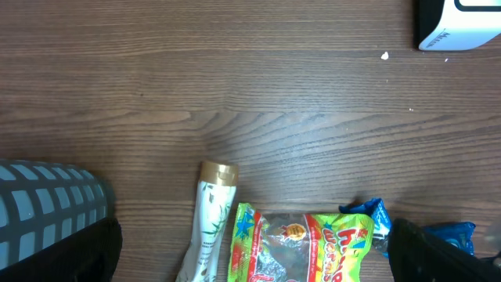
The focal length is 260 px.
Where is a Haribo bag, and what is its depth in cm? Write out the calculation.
Pixel: (291, 247)
Edges: (232, 242), (366, 254)
Size in the image = sqrt((366 - 232)**2 + (254 - 242)**2) = 135 px
True size ~ 16.8 cm
Distance = focal length * true size / size in the image = 260 * 16.8 / 135 = 32.4 cm
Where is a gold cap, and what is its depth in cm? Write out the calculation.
Pixel: (218, 172)
Edges: (200, 170), (237, 176)
Size in the image = sqrt((237 - 200)**2 + (176 - 170)**2) = 37 px
True size ~ 4.6 cm
Distance = focal length * true size / size in the image = 260 * 4.6 / 37 = 32.3 cm
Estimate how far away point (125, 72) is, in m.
0.358
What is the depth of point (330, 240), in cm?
30.5
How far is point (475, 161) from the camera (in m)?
0.356
